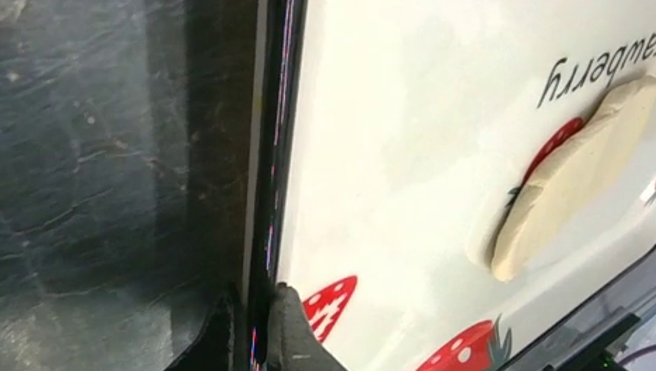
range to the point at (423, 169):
7 inches
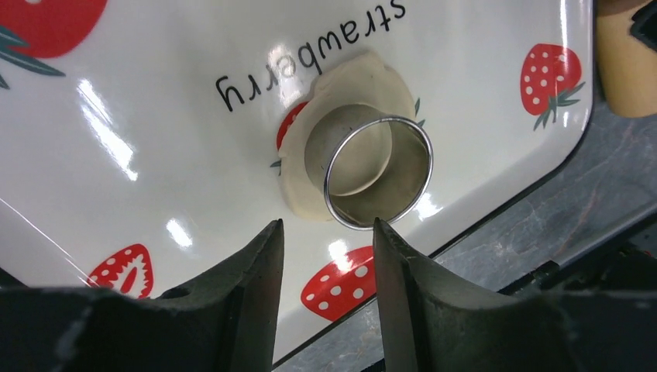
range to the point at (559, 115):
10 inches
